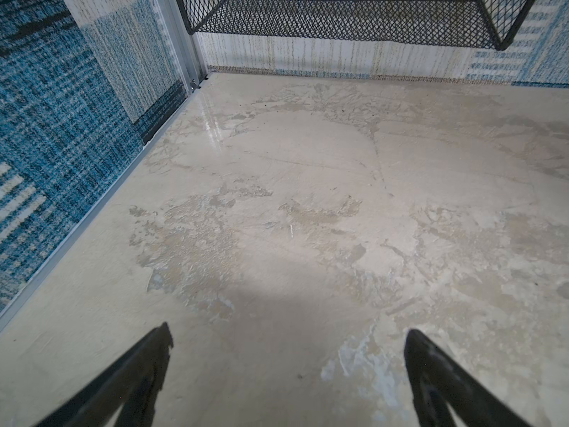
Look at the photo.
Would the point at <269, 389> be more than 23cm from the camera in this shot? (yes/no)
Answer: no
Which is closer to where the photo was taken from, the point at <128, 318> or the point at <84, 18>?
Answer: point at <128, 318>
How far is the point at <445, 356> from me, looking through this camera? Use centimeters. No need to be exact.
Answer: 8
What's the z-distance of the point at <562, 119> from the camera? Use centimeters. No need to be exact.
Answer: 27
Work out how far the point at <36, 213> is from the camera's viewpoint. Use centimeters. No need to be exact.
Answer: 25
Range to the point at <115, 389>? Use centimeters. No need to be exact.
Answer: 7
